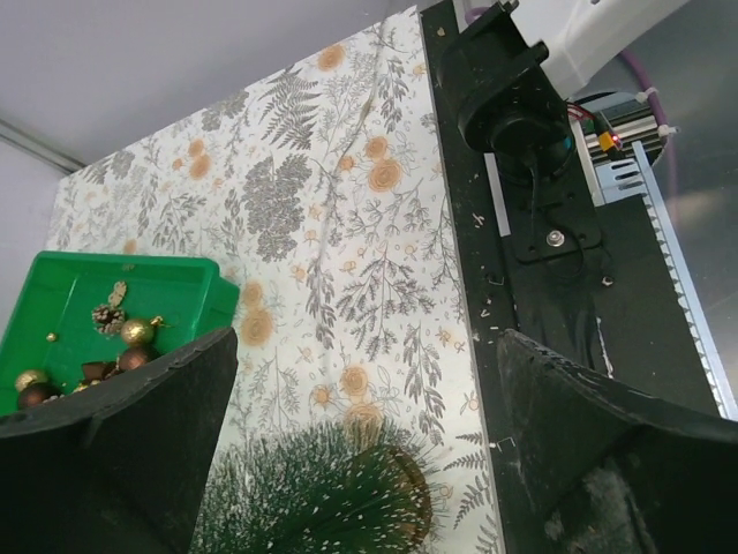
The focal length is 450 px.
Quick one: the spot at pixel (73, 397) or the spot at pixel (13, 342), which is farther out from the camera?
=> spot at pixel (13, 342)
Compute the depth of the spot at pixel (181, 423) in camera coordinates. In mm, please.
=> 105
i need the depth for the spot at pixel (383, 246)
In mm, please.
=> 464
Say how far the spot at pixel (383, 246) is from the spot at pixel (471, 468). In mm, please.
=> 224
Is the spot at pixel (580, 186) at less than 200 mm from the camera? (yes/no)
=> No.
